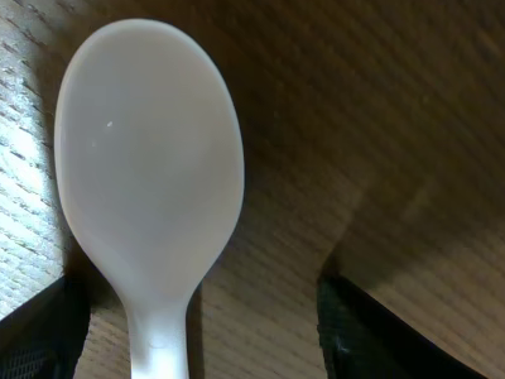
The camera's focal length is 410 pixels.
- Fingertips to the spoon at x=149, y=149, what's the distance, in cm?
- 4.2cm
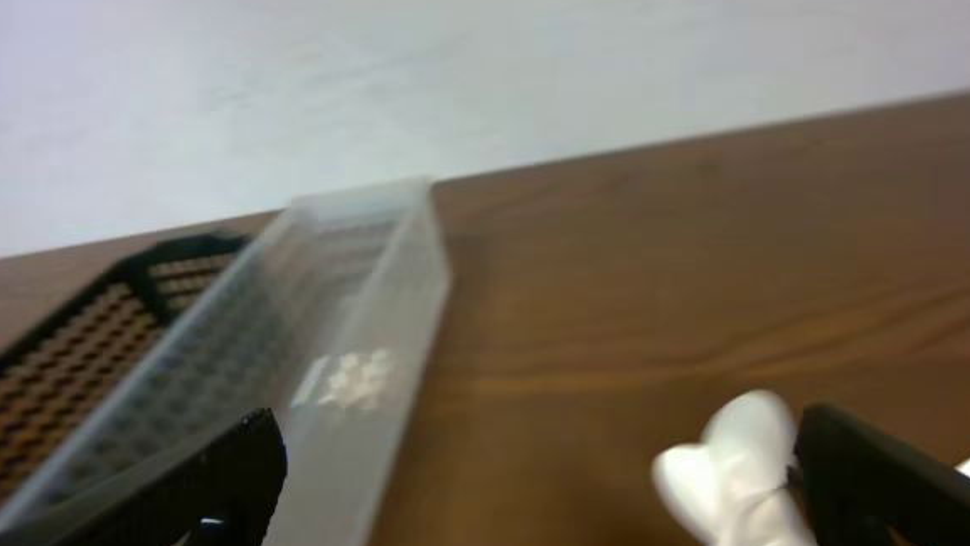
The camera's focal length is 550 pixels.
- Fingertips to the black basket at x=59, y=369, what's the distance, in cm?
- 40.4cm
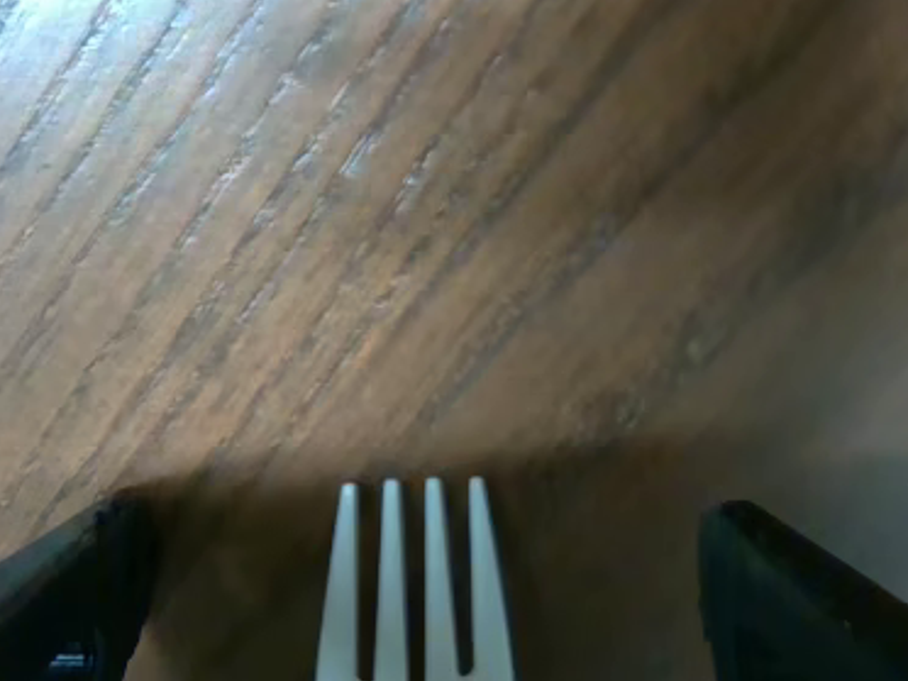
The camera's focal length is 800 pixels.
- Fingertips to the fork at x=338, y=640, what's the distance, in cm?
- 1.4cm
